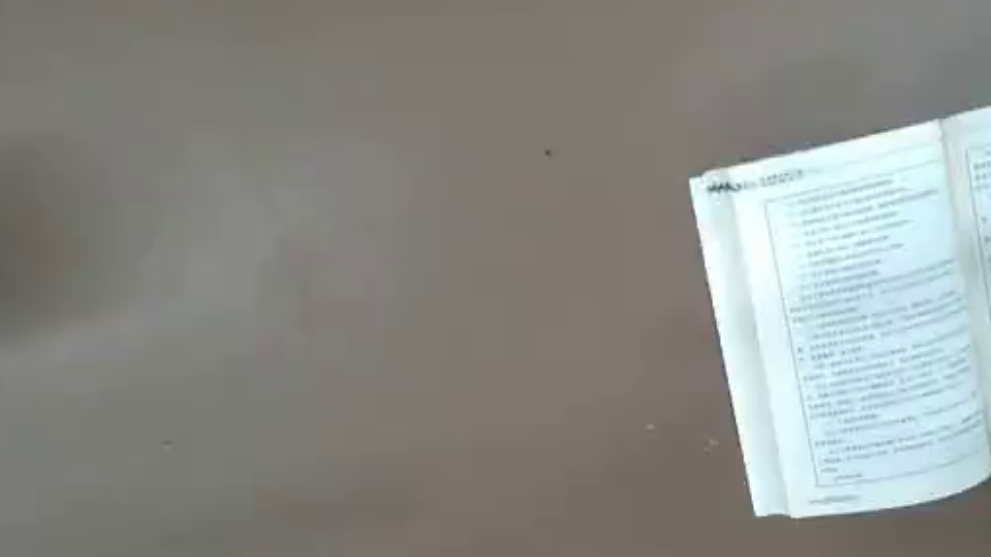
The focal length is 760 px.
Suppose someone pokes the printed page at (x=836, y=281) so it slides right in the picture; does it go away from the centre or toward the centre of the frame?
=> away from the centre
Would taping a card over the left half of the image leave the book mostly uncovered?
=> yes
